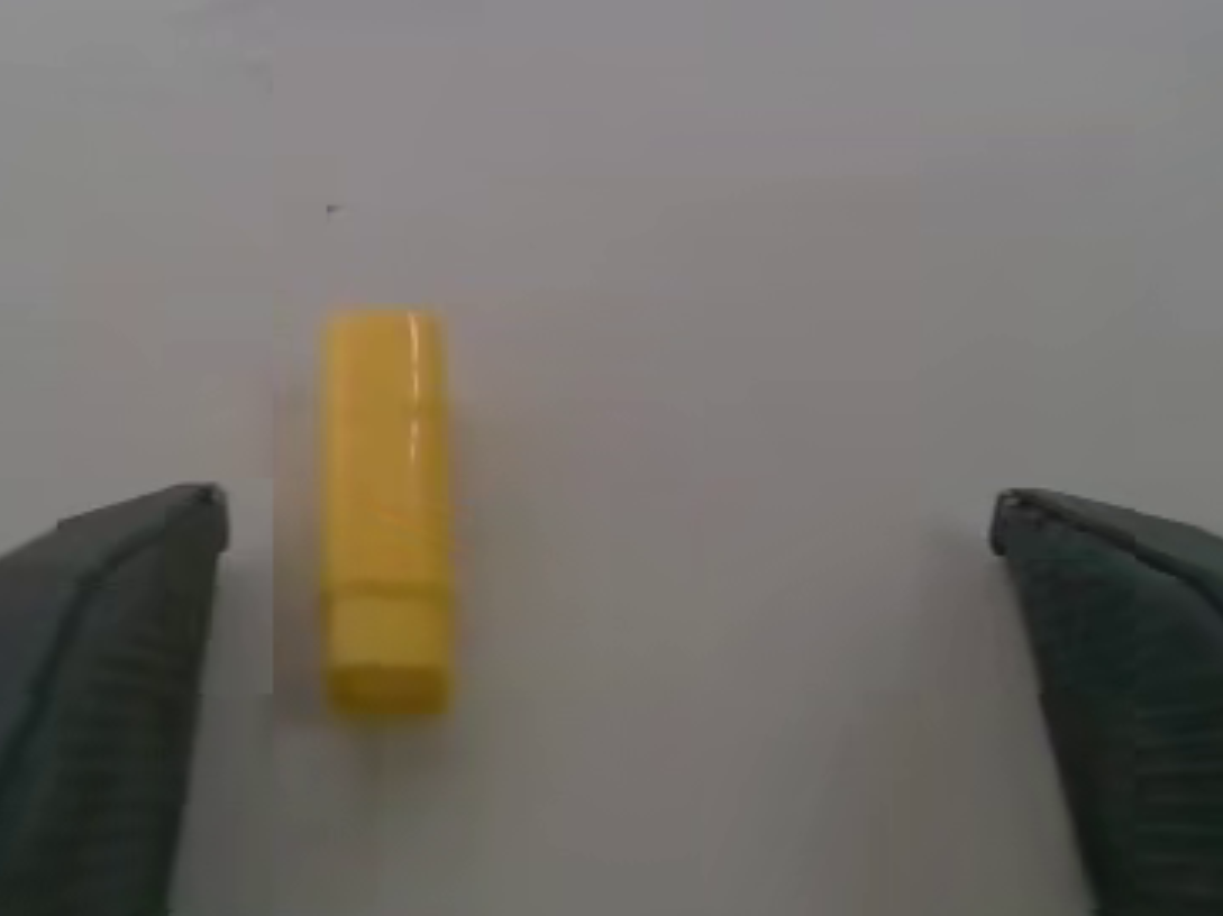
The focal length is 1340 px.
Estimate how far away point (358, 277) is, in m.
0.13
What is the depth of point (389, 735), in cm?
10.0
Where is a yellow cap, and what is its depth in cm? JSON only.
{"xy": [385, 506], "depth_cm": 9.2}
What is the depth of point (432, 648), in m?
0.09
